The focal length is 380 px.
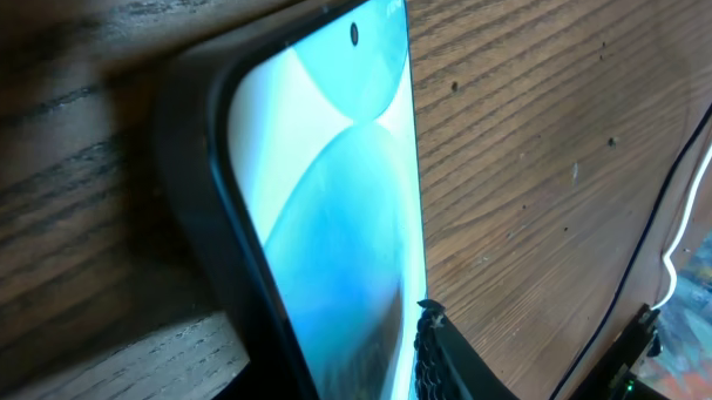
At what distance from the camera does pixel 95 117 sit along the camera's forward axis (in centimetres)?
6.4

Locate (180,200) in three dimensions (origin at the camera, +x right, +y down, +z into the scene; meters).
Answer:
(-0.034, 0.000, 0.074)

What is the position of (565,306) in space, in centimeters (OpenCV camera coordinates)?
(16.0, 8.1, 28.9)

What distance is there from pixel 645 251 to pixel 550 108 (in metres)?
0.35

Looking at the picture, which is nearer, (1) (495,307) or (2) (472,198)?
(2) (472,198)

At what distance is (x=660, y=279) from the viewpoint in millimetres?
556

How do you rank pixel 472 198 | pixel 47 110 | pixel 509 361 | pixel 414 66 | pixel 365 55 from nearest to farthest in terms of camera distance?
pixel 47 110 < pixel 365 55 < pixel 414 66 < pixel 472 198 < pixel 509 361

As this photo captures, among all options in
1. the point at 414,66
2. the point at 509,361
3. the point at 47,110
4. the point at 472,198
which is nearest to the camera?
the point at 47,110

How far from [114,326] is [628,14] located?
232mm

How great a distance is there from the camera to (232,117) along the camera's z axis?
0.199ft

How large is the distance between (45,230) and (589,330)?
0.44 meters

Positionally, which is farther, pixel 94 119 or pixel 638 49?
pixel 638 49

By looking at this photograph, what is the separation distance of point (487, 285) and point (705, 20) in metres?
0.24

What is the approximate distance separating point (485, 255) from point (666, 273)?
53.2 centimetres

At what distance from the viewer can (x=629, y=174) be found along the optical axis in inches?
10.62

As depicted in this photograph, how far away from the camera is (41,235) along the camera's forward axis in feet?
0.21

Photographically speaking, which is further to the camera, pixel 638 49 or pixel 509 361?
pixel 509 361

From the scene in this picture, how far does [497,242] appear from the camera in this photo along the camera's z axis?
176 mm

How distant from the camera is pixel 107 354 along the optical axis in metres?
0.08

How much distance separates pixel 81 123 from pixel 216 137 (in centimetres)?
2.4

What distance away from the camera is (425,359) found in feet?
0.26

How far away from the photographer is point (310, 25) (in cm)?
7.1

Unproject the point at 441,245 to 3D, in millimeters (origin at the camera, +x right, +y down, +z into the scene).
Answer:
(33, 18, 148)
